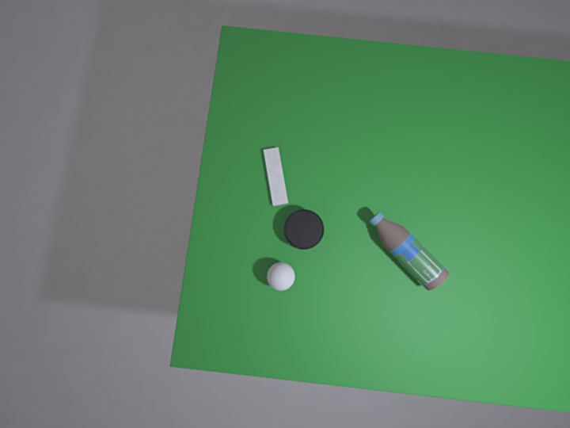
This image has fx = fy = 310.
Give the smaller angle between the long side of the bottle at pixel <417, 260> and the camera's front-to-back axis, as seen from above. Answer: 45°
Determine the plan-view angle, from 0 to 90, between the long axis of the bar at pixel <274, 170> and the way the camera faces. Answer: 12°
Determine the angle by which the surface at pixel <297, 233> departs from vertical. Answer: 90°
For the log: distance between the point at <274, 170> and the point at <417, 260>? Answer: 35.2 cm
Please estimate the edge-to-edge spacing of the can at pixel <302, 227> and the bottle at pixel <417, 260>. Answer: 9.7 cm
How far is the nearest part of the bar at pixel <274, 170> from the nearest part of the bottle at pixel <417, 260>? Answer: 17.8 cm
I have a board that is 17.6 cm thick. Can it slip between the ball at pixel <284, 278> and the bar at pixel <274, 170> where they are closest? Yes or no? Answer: no
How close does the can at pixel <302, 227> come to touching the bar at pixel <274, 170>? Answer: 2.6 cm
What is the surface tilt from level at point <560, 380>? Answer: 0°
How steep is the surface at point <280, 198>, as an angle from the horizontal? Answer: 0°
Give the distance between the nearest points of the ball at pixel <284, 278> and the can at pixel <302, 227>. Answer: 3.8 cm
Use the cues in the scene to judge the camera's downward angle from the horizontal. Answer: 82°
